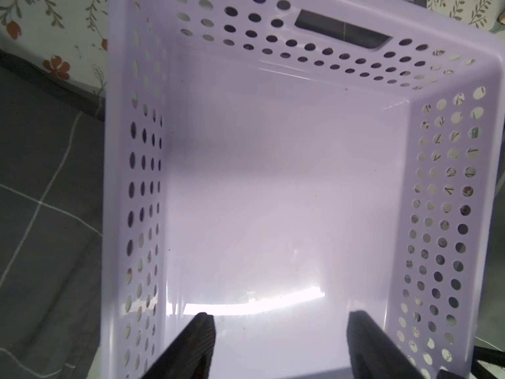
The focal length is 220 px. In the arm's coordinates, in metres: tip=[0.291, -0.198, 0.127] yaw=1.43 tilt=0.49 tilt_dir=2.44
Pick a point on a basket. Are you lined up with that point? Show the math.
Basket: pixel (303, 125)
Where the gripper would land: (243, 248)
Gap right in the image: about 0.058 m
Gap up in the image: about 0.106 m
Image right, in the arm's axes = (cos(yaw), sin(yaw)) = (cos(1.43), sin(1.43)) = (0.140, 0.990)
Image up, in the arm's axes = (-sin(yaw), cos(yaw)) = (-0.990, 0.140)
Move = gap right * image right + gap up * image up = 0.058 * (0.140, 0.990) + 0.106 * (-0.990, 0.140) = (-0.097, 0.072) m
Goal = tip + move = (0.291, -0.198) + (-0.097, 0.072) = (0.194, -0.126) m
Distance to move = sqrt((-0.097)^2 + 0.072^2) = 0.121 m
Lined up (within 0.02 m)? 0.121 >= 0.02, so no
